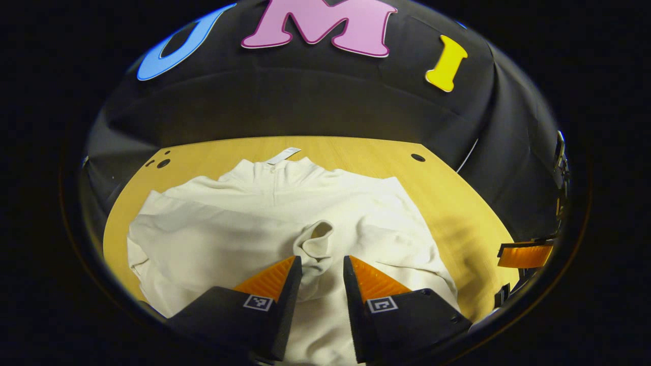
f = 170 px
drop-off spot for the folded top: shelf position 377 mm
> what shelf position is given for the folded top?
377 mm
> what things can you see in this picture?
a cream garment on a wooden surface, a black gripper with orange parts, and big colourful letters on a black backdrop.
> How far from the camera would you say the point at x=449, y=180 is?
37.8 centimetres
> The wooden table @ x=457, y=204 and the point @ x=317, y=243: which one is nearer to the camera?
the point @ x=317, y=243
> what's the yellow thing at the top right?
a letter i
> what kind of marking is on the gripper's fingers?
black and white square markers
> How far into the scene is the cream garment @ x=244, y=223, counting from the camera?
20.6 centimetres
